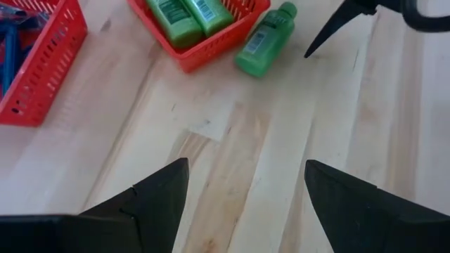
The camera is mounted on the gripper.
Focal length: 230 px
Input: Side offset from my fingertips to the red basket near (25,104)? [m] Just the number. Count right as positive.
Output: -0.19
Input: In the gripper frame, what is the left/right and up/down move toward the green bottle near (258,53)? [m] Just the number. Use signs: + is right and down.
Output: (0.02, -0.05)
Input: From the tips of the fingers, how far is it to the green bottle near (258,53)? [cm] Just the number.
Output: 17
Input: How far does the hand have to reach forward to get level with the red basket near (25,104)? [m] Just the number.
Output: 0.09
